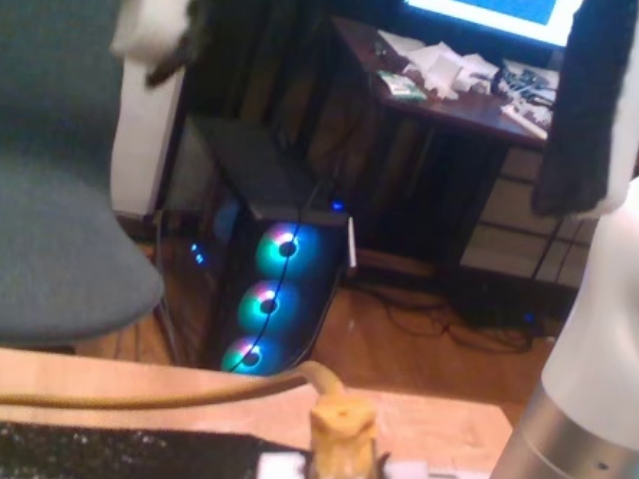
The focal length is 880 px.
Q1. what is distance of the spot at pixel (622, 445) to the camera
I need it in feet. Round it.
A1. 2

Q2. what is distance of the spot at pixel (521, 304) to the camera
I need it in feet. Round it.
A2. 9

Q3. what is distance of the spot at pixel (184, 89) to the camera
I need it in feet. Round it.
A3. 7

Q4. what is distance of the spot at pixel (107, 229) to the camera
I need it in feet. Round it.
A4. 5

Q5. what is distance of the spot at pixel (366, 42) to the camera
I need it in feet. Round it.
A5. 6

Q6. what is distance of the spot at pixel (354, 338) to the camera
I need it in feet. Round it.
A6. 7

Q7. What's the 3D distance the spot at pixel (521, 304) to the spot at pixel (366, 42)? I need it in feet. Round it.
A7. 3

